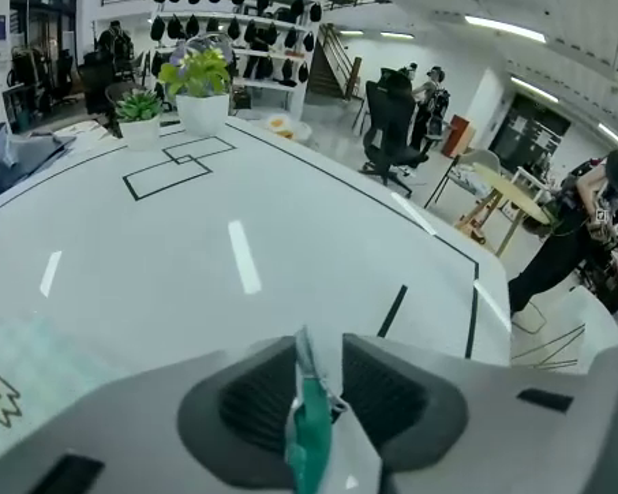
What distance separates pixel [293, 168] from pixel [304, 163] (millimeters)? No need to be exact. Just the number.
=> 28
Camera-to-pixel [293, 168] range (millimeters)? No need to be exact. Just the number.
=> 288
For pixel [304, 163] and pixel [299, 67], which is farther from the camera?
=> pixel [299, 67]
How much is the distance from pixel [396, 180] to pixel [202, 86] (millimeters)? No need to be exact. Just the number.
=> 2012
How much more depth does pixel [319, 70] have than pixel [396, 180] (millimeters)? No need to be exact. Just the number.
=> 2870
